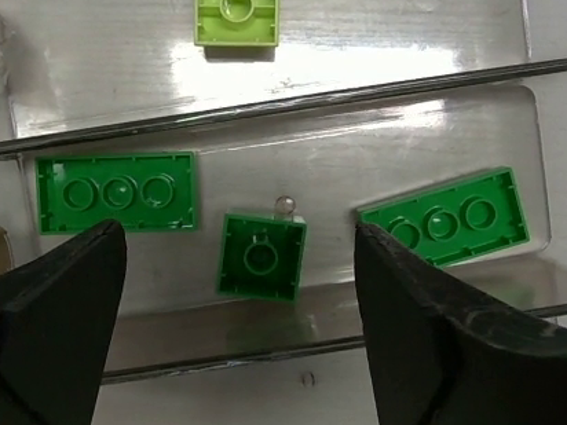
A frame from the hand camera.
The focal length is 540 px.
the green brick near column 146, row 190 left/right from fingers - Left: 0.040 m.
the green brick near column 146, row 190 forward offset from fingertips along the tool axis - 0.053 m.
